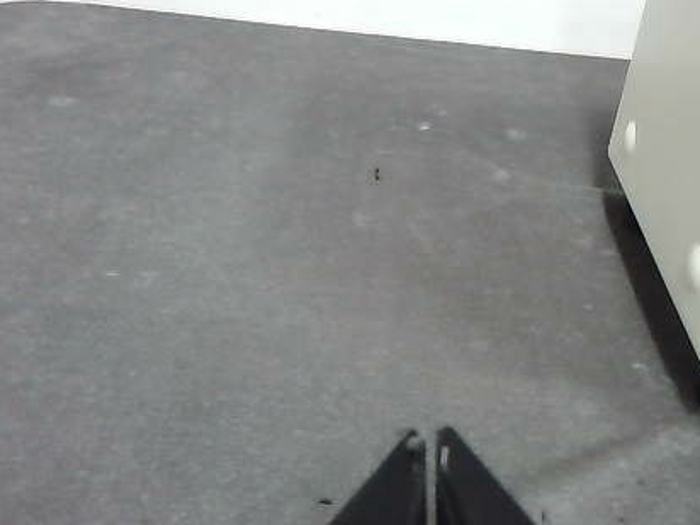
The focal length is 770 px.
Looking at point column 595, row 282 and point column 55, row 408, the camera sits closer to point column 55, row 408.
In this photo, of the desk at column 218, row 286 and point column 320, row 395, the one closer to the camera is point column 320, row 395.
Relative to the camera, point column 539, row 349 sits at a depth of 0.332 metres.
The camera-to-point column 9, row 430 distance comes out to 0.286 metres.
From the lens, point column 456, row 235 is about 0.411 metres away.
